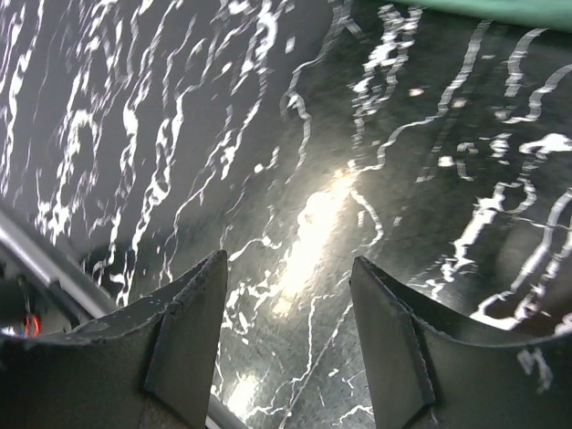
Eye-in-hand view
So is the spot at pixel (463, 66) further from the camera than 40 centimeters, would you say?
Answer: No.
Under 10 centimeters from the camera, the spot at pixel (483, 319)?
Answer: No.
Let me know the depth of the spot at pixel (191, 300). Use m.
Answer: 0.100 meters.
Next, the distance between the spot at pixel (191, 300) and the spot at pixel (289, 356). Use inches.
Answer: 7.8 inches.
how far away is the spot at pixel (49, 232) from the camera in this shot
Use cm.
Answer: 42.2 centimeters.
